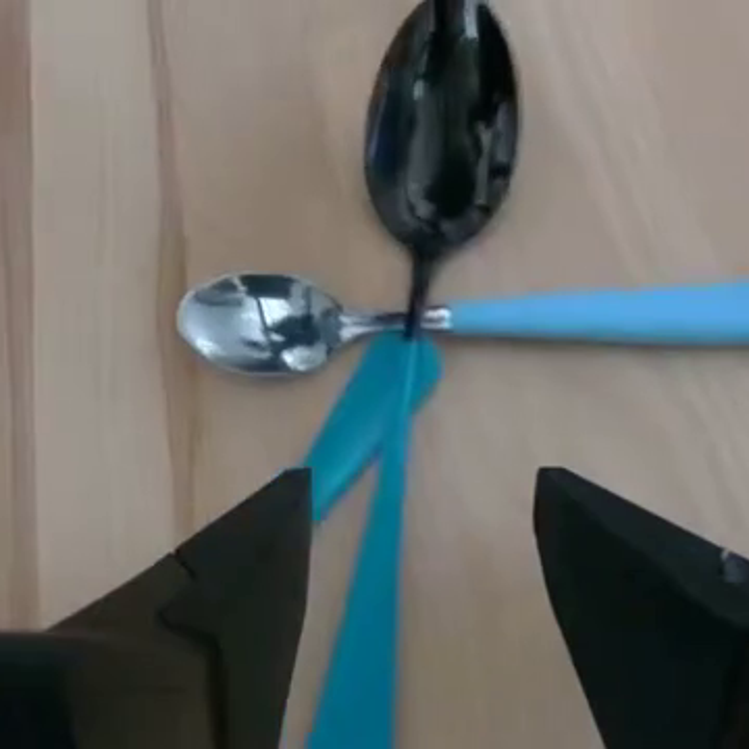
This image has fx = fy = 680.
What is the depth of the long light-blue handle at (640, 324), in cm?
17.6
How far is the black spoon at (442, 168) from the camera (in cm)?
18.0
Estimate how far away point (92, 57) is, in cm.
22.3
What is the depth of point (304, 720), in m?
0.154
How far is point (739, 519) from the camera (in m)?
0.154
